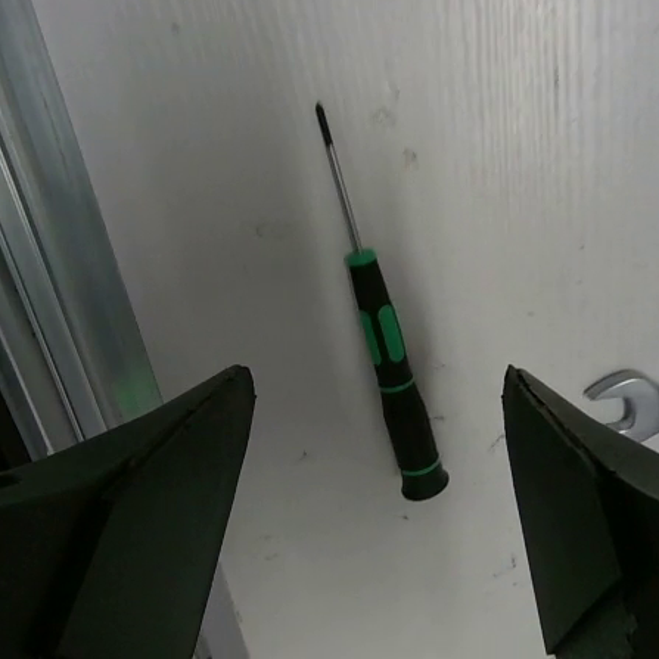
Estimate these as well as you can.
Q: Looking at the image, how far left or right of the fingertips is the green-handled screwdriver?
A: My estimate is 15 mm to the right.
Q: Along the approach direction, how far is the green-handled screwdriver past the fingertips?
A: 8 mm more.
